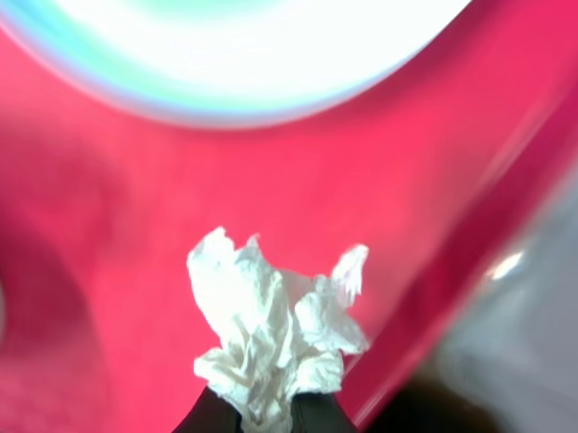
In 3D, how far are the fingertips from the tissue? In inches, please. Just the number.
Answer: 0.7
